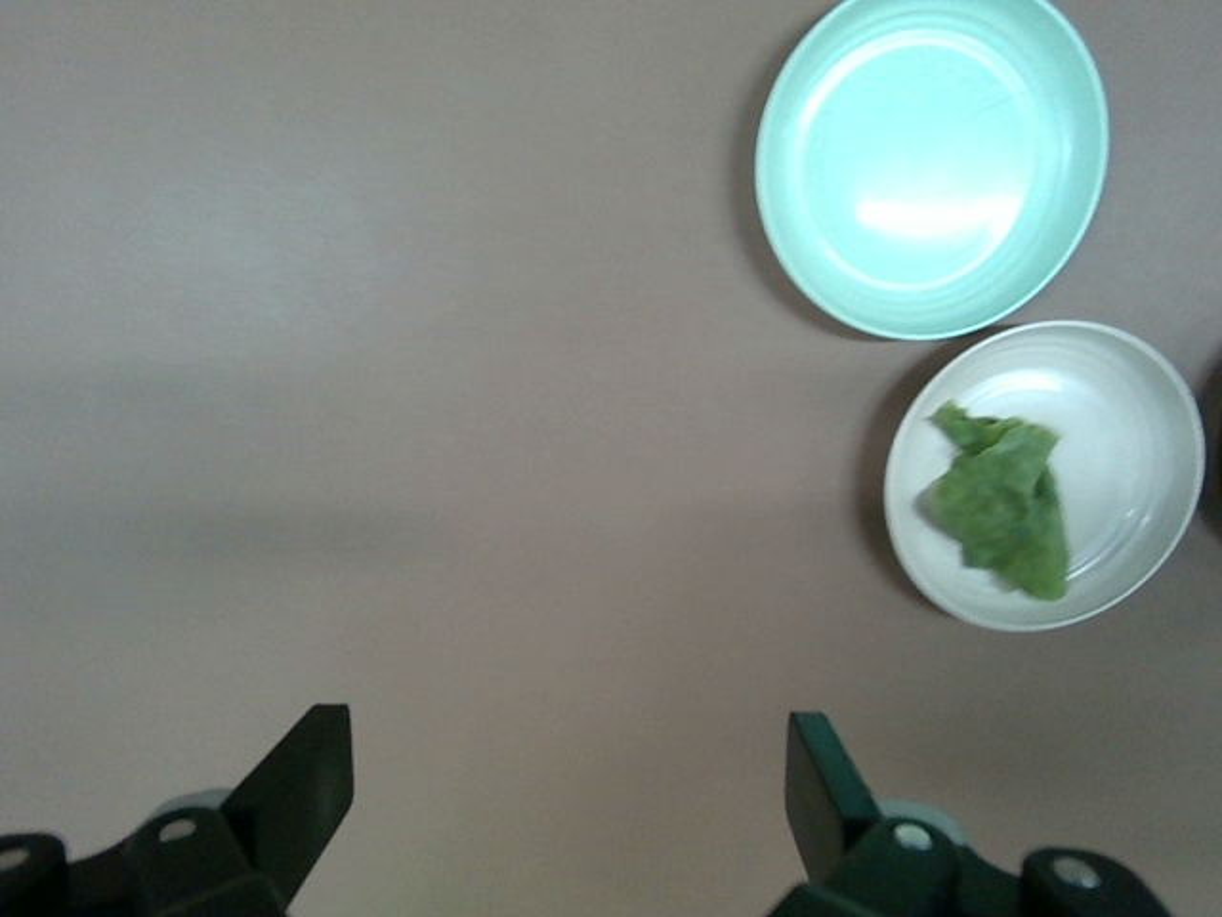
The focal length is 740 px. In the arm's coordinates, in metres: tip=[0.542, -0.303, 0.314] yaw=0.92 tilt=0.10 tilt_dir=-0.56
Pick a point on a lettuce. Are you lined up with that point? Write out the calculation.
Lettuce: pixel (999, 503)
Where the gripper would land: (596, 470)
Error right in the image ~ 0.251 m
Error up in the image ~ -0.020 m
Image right, in the arm's axes = (cos(yaw), sin(yaw)) = (cos(0.92), sin(0.92)) = (0.606, 0.796)
Image up, in the arm's axes = (-sin(yaw), cos(yaw)) = (-0.796, 0.606)
Move = error right * image right + error up * image up = 0.251 * (0.606, 0.796) + (-0.020) * (-0.796, 0.606) = (0.168, 0.188) m
Target = tip + move = (0.542, -0.303) + (0.168, 0.188) = (0.710, -0.115) m
Length of the move = sqrt(0.168**2 + 0.188**2) = 0.252 m
Lined up (within 0.02 m)? 0.252 >= 0.02, so no
